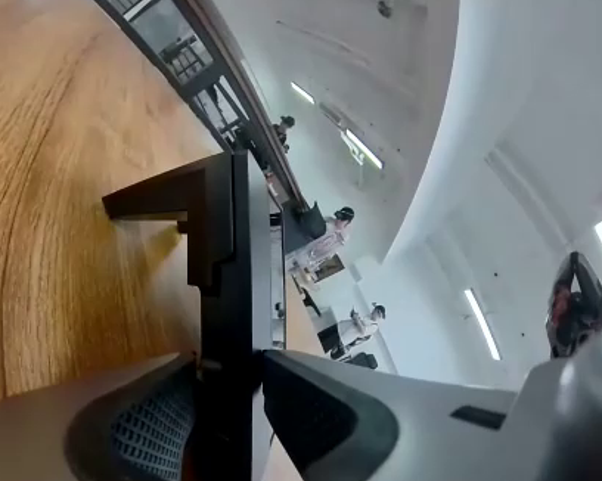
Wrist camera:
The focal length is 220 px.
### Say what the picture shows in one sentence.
The picture shows a gripper close to a black object by a wooden surface, with people in a white, brightly lit room behind.

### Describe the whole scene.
A tilted wide-angle view shows a gripper with grey fingers and dark pads close to a black, angular object beside a wood-grain surface. Behind it is a bright white room with strip lights on the ceiling. Several people wearing dark headgear are in the background.

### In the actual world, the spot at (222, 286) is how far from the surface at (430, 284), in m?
5.07

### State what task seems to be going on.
A gripper seems to be handling a black object at a wooden surface.

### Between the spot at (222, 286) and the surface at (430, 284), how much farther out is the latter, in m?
4.28

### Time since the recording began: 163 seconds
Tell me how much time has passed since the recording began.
163 seconds

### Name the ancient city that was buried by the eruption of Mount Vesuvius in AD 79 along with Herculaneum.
Pompeii

